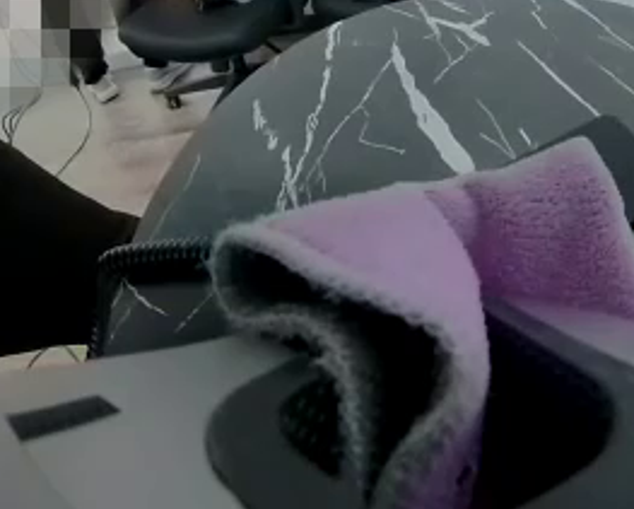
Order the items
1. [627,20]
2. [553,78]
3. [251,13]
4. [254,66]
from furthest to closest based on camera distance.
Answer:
1. [254,66]
2. [251,13]
3. [627,20]
4. [553,78]

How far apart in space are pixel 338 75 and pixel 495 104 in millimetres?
144

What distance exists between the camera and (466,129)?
24.7 centimetres

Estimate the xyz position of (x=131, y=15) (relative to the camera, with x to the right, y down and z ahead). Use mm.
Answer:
(-662, -694, 1041)

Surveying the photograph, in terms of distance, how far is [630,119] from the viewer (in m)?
0.218

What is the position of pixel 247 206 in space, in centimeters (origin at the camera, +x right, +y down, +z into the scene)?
(-4.4, -2.9, 24.3)

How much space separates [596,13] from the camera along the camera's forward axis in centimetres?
31.5

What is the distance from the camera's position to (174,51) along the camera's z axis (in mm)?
950

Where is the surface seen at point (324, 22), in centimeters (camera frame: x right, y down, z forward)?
(-1.9, -71.2, 101.9)

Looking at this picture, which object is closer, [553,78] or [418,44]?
[553,78]

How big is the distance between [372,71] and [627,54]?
0.991 feet

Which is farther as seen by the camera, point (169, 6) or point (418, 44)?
point (169, 6)

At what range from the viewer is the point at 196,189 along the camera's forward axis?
25.7 centimetres

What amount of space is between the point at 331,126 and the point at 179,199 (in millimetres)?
118

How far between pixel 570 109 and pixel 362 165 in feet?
0.608

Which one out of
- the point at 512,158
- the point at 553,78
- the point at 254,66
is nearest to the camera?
the point at 512,158

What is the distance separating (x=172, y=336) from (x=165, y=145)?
1341 millimetres

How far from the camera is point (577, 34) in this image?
29.1 cm

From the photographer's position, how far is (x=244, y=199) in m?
0.246

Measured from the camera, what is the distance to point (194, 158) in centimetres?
27.2

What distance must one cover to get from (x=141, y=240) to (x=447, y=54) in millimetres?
300

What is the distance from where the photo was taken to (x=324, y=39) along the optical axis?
34.2 cm

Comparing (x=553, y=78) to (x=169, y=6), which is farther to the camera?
(x=169, y=6)
